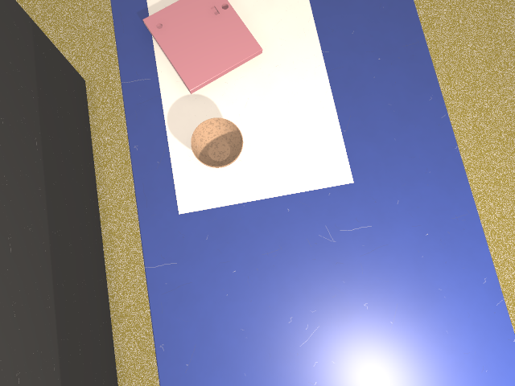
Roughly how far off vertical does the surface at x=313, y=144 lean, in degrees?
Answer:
90
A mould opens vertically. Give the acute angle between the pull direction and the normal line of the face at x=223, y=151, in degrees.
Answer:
0
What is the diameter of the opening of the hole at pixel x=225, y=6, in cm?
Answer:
1.5
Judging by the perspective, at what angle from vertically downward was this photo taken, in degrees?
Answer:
11
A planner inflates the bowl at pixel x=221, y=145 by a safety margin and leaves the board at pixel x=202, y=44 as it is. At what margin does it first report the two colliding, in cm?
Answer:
9.3
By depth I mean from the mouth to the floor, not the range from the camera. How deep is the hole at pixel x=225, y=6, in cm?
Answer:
1.1
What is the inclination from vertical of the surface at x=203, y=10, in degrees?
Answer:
90
